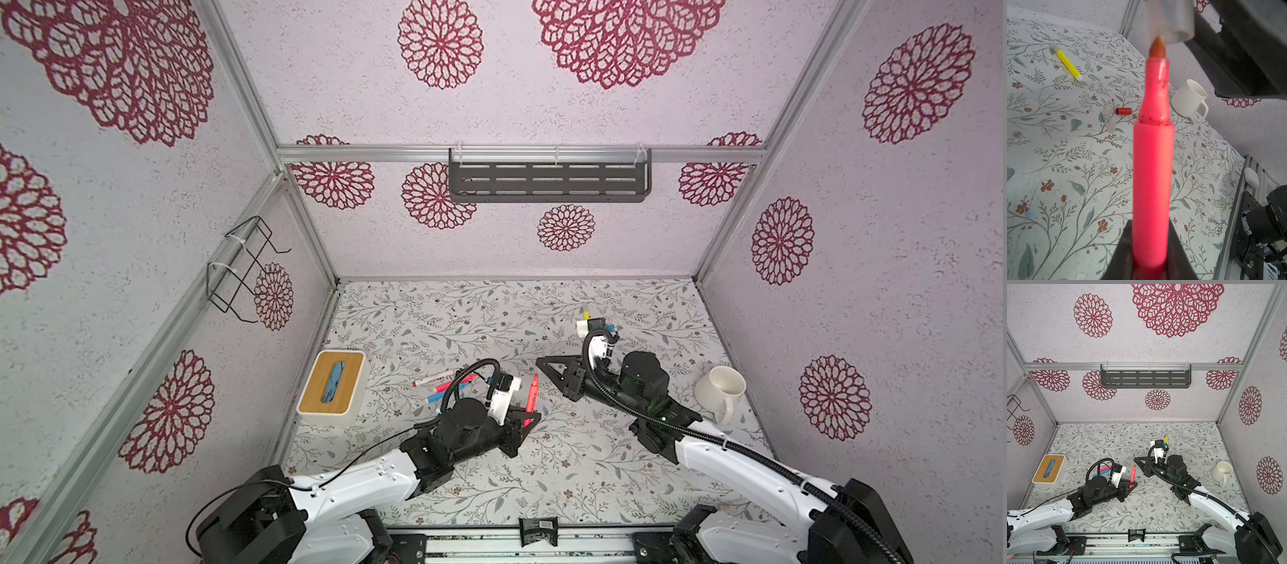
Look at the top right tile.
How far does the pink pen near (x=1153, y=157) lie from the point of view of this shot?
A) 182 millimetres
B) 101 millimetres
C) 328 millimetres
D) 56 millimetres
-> D
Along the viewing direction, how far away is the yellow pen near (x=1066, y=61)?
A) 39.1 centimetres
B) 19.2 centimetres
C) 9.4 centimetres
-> A
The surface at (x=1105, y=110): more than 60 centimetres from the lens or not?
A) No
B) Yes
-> A
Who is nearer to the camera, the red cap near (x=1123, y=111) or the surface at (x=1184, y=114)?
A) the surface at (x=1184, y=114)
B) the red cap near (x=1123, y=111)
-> B
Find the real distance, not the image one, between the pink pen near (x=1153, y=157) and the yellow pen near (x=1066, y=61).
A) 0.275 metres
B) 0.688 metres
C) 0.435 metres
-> C
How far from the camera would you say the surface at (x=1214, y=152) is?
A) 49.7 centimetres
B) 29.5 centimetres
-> A
